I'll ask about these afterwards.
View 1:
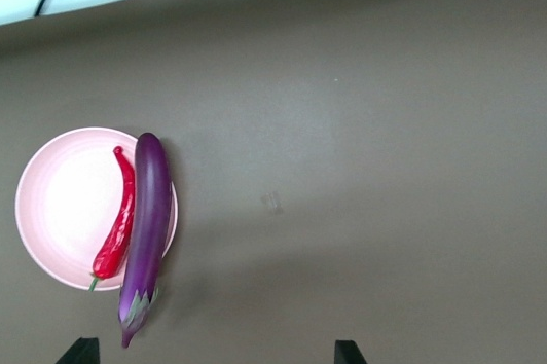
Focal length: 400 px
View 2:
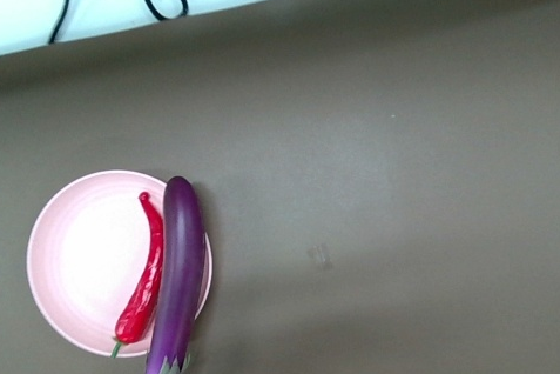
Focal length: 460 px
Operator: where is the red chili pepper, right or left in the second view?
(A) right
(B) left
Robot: (B) left
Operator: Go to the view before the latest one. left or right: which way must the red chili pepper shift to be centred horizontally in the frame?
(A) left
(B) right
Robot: (B) right
